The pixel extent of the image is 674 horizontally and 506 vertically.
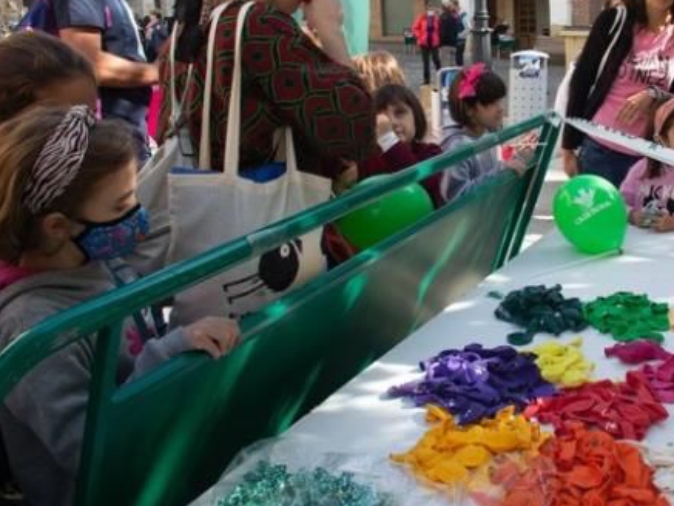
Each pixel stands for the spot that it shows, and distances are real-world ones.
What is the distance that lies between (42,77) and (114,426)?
1240 mm

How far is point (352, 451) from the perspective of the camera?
5.59 feet

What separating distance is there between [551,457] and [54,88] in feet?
5.52

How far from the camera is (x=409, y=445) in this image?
5.59 ft

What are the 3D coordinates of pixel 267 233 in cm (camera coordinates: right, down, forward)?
(-13, -4, 165)

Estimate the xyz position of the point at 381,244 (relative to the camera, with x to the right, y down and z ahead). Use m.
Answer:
(0.13, -0.03, 2.17)

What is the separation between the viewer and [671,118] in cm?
339

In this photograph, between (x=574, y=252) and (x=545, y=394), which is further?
(x=574, y=252)

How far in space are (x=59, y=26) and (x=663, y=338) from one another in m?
2.70

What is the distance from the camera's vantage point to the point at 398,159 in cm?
337

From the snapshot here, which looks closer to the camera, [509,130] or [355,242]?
[355,242]

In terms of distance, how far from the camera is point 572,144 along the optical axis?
365 cm

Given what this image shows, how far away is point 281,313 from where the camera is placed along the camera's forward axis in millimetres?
1798

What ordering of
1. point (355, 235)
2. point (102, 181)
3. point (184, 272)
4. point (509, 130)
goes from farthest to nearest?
point (509, 130), point (355, 235), point (102, 181), point (184, 272)

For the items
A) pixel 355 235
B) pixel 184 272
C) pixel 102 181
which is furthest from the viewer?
pixel 355 235

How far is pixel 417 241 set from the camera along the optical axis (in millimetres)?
2333

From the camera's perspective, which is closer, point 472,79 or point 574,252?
point 574,252

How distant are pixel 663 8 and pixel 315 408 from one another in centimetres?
258

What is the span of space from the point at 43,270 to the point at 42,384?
280 mm

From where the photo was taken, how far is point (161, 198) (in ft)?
7.81

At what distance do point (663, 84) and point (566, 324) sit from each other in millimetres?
1859

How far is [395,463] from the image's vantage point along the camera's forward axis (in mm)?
1623

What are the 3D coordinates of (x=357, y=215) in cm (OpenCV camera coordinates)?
(7, -12, 250)
